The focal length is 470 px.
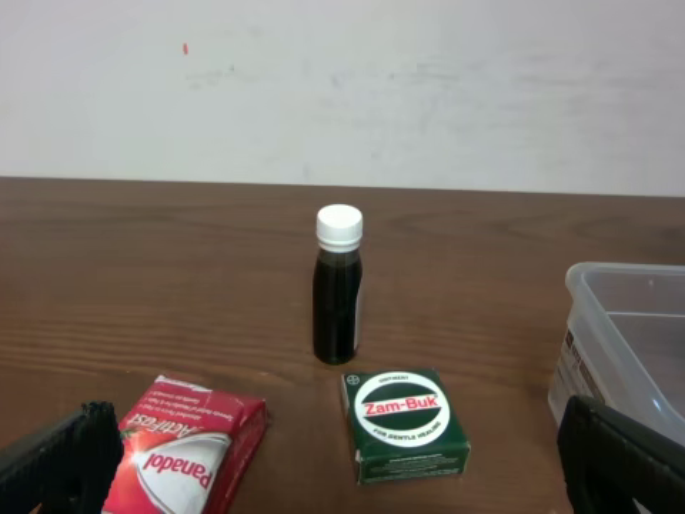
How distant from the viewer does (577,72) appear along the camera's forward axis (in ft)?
1.754

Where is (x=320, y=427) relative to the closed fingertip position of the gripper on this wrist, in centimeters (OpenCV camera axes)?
(-1.0, 7.5, 20.0)

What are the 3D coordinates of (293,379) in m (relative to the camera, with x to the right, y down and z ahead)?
(-0.035, 0.087, 0.331)

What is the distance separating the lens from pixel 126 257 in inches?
18.19

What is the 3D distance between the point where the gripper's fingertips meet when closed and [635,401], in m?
0.174

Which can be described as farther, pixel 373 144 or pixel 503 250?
pixel 373 144

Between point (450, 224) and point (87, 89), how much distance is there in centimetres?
47.6

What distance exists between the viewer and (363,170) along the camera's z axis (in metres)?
0.609

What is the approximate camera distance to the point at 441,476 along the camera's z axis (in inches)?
10.60

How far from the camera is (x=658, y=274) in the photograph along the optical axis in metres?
0.270

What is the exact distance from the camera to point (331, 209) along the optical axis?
299mm

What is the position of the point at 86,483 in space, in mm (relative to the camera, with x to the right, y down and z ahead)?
(-47, 41, 83)

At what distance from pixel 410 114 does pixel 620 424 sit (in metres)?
0.530

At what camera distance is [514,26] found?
513mm

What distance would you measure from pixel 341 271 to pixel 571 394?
157 millimetres

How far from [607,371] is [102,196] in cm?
58.0

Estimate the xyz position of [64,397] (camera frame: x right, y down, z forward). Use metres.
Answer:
(-0.190, 0.096, 0.308)

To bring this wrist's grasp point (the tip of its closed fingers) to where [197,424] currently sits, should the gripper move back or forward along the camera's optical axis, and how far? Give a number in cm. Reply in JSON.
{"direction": "forward", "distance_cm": 15.4}

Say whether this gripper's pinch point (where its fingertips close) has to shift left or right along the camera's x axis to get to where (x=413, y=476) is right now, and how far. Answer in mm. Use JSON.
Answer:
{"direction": "right", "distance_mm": 44}

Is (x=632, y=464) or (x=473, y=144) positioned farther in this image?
(x=473, y=144)

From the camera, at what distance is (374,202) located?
58.6 centimetres

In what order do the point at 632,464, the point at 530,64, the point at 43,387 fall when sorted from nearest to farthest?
the point at 632,464 < the point at 43,387 < the point at 530,64

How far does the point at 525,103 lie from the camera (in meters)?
0.555

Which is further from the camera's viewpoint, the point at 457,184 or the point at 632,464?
the point at 457,184

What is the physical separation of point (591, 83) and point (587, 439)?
565 mm

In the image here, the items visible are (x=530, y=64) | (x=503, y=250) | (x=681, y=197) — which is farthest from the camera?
(x=681, y=197)

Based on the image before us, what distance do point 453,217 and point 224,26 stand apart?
34.4 cm
